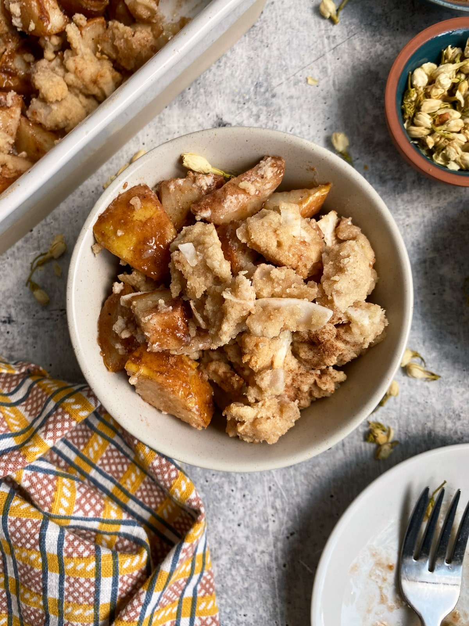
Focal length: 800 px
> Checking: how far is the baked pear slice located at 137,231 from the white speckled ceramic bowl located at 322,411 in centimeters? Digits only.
10.0
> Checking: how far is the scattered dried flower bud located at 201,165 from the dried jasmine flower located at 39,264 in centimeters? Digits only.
10.1
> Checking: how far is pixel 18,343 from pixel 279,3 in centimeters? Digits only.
19.8
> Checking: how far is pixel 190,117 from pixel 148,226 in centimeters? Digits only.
9.1
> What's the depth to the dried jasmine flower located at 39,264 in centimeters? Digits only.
37.0
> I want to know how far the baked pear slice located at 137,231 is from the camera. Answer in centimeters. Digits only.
30.0
